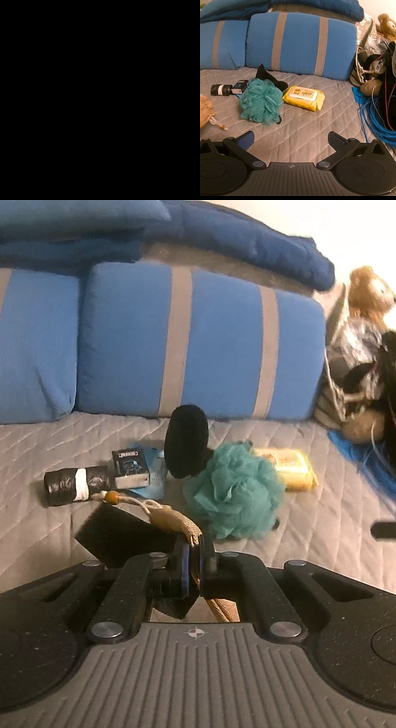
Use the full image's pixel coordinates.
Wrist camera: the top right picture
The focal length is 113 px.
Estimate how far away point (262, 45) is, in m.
0.503
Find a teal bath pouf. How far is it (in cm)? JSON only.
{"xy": [261, 101], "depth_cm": 28.9}
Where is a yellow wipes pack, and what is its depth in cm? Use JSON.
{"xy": [303, 98], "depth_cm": 37.0}
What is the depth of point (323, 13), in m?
0.478
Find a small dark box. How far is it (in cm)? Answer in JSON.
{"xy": [239, 88], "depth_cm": 39.6}
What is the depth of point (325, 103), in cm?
41.1
